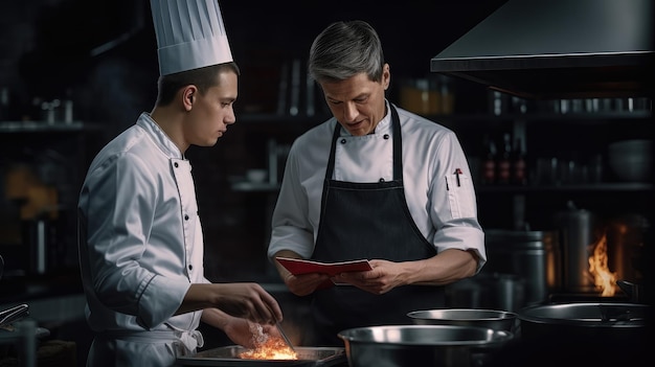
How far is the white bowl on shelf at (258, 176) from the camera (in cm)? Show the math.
Opposite edges: (245, 175), (267, 175)
Real span ≈ 11.9 cm
Apparent span = 267 - 245 = 22 px
Focal length ≈ 1010 px
Distance = focal length · real span / apparent span = 1010 · 11.9 / 22 = 546.3 cm
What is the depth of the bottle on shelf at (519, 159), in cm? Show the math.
Opposite edges: (519, 138), (519, 185)
Real span ≈ 24.9 cm
Apparent span = 185 - 138 = 47 px
Distance = focal length · real span / apparent span = 1010 · 24.9 / 47 = 535.1 cm
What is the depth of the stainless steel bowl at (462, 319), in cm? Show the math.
Opposite edges: (408, 313), (516, 321)
Real span ≈ 24.0 cm
Apparent span = √((516 - 408)² + (321 - 313)²) = 108 px
Distance = focal length · real span / apparent span = 1010 · 24.0 / 108 = 224.4 cm
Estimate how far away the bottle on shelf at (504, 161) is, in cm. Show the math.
Opposite edges: (504, 133), (505, 184)
Real span ≈ 27.2 cm
Apparent span = √((505 - 504)² + (184 - 133)²) = 51 px
Distance = focal length · real span / apparent span = 1010 · 27.2 / 51 = 538.7 cm
